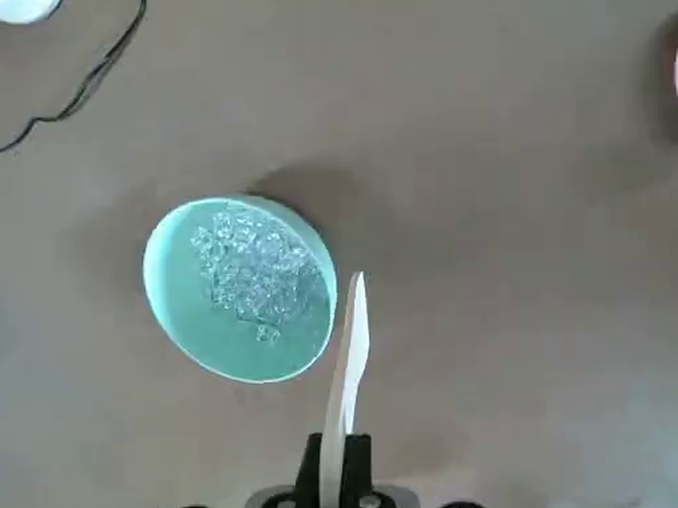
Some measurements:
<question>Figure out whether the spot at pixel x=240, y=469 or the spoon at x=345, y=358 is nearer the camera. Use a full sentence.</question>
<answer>In the depth comparison of the spoon at x=345, y=358 and the spot at pixel x=240, y=469, the closer one is the spoon at x=345, y=358.</answer>
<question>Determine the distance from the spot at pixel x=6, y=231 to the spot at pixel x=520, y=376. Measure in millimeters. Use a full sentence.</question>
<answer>The actual distance between the spot at pixel x=6, y=231 and the spot at pixel x=520, y=376 is close to 660 millimeters.</answer>
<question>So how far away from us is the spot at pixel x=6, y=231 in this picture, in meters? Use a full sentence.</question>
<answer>The spot at pixel x=6, y=231 is at a depth of 0.69 meters.</answer>
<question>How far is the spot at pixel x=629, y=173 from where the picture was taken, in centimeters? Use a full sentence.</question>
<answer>Relative to the camera, the spot at pixel x=629, y=173 sits at a depth of 45 centimeters.</answer>
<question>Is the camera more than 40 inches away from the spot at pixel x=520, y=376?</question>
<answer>no</answer>
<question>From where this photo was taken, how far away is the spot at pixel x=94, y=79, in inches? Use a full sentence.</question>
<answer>Relative to the camera, the spot at pixel x=94, y=79 sits at a depth of 22 inches.</answer>
